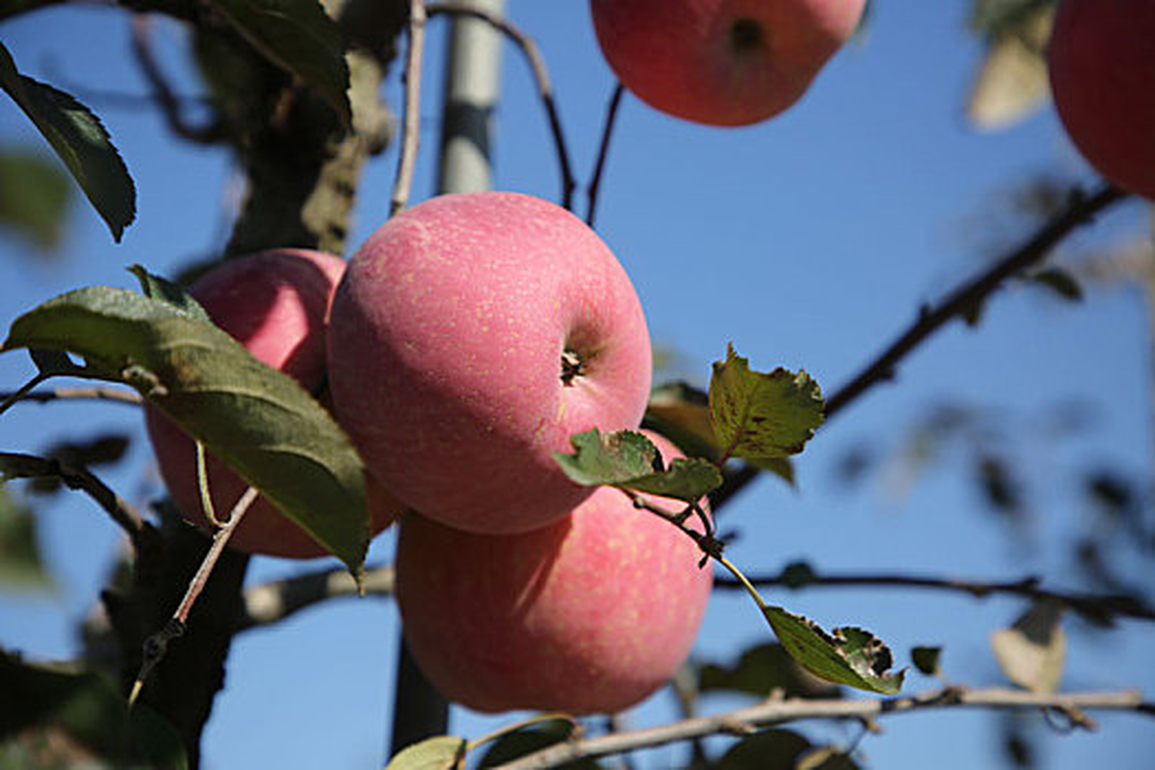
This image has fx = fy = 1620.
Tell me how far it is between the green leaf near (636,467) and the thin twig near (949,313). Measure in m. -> 0.216 m
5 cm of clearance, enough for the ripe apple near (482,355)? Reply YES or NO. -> NO
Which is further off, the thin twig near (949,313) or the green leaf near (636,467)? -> the thin twig
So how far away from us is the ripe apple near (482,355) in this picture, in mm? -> 387 mm
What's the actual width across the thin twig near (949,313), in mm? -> 7 mm
